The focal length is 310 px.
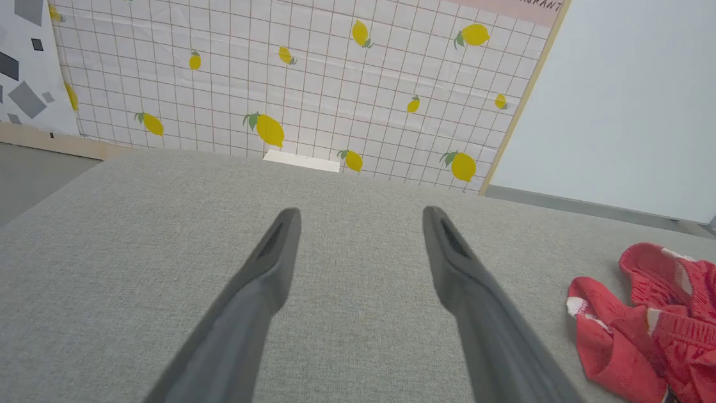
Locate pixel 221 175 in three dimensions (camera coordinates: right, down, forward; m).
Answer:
(-0.164, -0.032, 0.368)

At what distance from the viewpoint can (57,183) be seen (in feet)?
2.690

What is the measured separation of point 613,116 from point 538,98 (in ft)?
0.935

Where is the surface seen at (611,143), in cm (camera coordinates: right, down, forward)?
(89.9, -20.6, 110.1)

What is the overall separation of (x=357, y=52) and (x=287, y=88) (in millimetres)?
208

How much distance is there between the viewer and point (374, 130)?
897 mm

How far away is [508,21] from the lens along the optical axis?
2.476 ft

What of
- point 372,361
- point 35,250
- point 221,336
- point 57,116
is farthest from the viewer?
point 57,116

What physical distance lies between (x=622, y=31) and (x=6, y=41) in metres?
1.743

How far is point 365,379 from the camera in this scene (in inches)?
7.71

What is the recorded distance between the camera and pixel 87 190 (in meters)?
0.313

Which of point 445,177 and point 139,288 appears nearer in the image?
point 139,288

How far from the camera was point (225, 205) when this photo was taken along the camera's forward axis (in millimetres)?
315

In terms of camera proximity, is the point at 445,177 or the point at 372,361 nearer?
the point at 372,361

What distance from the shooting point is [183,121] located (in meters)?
0.878

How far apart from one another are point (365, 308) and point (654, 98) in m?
1.322

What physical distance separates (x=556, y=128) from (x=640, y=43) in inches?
13.02

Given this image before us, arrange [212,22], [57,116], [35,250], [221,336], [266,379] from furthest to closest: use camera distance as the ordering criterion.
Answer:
[57,116] > [212,22] > [35,250] > [266,379] > [221,336]

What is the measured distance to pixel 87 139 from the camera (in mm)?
906

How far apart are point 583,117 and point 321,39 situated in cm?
90.9

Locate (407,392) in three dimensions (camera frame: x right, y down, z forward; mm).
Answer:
(31, 118, 194)

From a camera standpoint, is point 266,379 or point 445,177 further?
point 445,177

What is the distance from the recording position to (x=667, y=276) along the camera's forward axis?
12.15 inches
